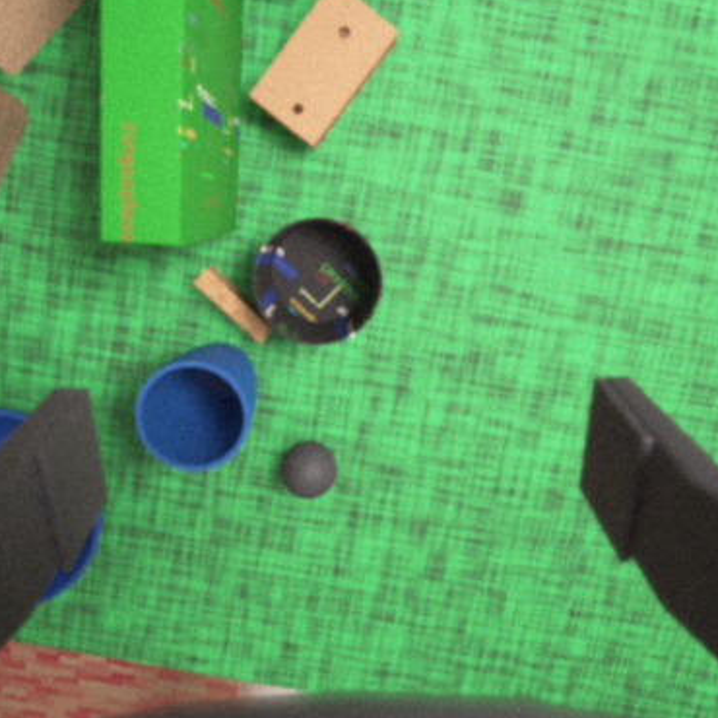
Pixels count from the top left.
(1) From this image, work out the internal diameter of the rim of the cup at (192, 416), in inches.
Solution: 2 inches
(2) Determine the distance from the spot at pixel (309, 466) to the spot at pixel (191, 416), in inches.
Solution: 3 inches
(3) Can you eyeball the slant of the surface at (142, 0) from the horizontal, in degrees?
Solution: 0°
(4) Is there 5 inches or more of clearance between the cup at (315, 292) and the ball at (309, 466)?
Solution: Nope
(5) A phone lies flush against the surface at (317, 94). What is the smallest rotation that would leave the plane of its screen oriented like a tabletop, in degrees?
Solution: 0°
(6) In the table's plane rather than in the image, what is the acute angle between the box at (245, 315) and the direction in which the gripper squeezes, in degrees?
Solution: 44°
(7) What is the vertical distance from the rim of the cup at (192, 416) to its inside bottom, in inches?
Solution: 3 inches
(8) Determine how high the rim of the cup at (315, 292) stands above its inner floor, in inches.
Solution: 2 inches
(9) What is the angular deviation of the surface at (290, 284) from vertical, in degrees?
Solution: 90°
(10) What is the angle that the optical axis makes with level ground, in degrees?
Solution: 76°
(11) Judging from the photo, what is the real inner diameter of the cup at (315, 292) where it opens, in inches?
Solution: 3 inches
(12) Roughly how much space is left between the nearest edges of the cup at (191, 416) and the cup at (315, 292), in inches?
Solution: 1 inch
